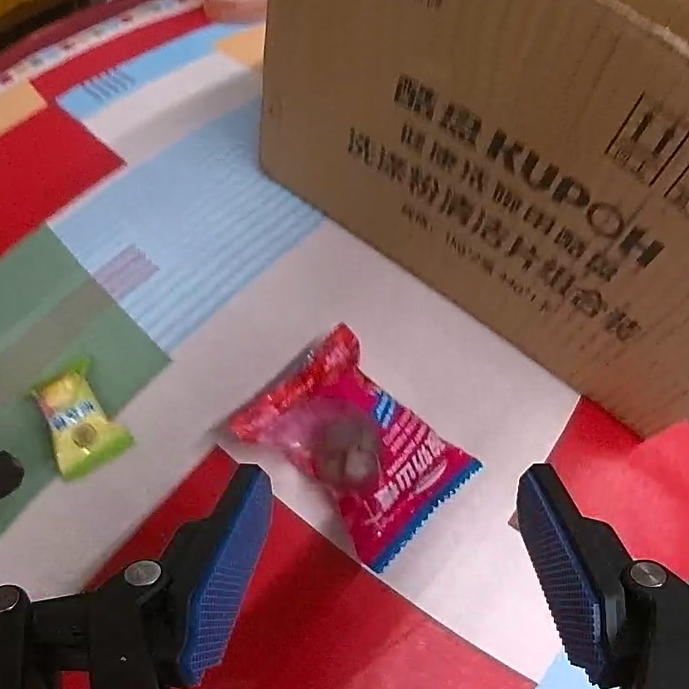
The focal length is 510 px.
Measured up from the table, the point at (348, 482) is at 18 mm.
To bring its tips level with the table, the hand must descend 56 mm.
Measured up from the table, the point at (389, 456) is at 26 mm.
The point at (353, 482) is 19 mm above the table.
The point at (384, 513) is 20 mm above the table.
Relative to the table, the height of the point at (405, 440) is 25 mm.
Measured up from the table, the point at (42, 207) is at 0 mm.
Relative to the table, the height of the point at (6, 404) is 0 mm.
